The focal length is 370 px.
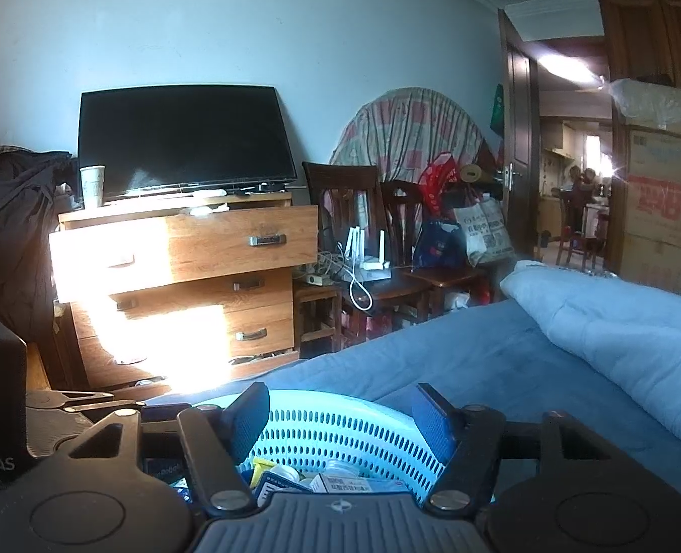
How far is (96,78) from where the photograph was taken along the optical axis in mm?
1119

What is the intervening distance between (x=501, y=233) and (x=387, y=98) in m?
0.99

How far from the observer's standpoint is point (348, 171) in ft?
6.02

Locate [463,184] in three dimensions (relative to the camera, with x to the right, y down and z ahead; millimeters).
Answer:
(740, -561, 2132)

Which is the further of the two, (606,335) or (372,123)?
(372,123)

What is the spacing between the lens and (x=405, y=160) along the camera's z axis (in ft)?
6.72

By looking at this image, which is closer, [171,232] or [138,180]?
[171,232]

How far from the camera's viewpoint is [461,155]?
228.5cm

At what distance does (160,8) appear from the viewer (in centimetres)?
117.5

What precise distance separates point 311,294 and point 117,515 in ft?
4.57

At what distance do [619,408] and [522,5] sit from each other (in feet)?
9.55

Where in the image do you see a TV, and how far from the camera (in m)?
[182, 141], 1.280 m

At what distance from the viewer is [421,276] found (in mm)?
1813

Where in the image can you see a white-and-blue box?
[349,485]

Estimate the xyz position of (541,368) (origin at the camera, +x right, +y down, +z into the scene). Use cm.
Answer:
(45.3, 20.2, 73.6)

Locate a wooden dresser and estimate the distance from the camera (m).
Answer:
(218, 272), 1.034 m

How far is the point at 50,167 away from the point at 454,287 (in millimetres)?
1896

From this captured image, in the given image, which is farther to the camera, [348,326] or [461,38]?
[461,38]

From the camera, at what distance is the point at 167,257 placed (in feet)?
3.11

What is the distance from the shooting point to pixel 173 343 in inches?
45.29

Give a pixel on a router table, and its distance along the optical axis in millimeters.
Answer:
(394, 287), 1678 millimeters
